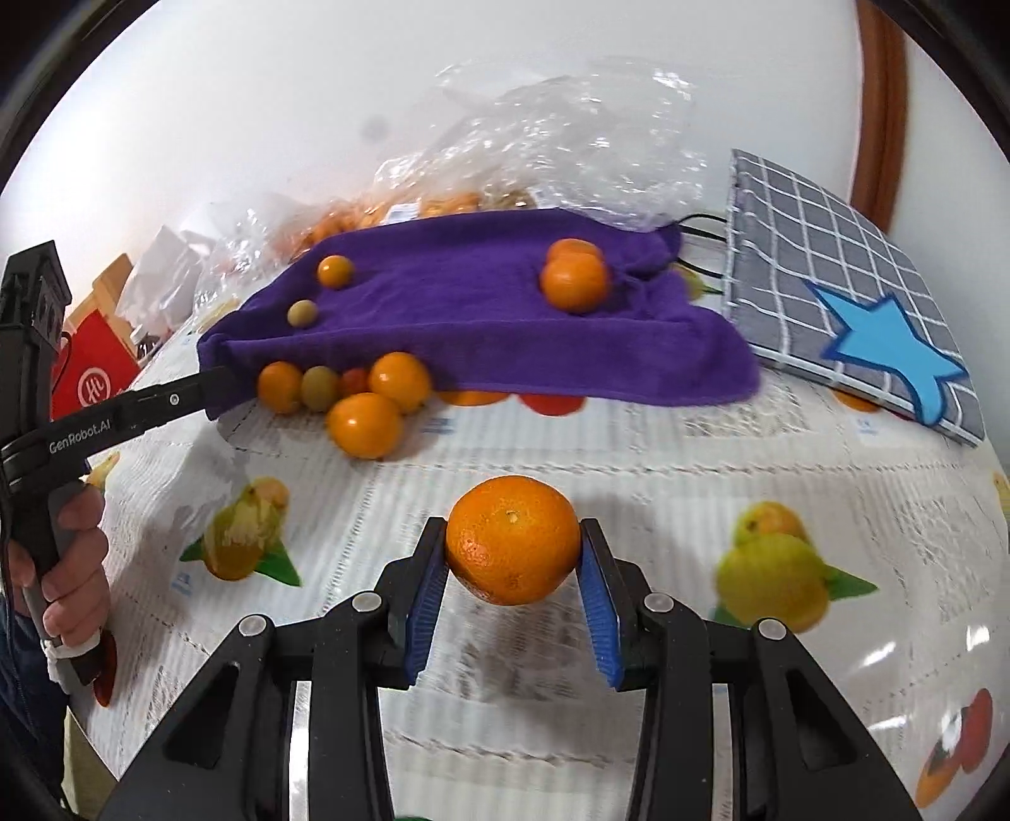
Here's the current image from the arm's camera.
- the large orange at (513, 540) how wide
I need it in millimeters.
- 38mm
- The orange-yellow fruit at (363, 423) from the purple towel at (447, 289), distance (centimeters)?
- 16.0cm
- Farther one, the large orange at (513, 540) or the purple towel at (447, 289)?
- The purple towel
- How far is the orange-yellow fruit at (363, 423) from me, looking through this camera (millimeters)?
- 172mm
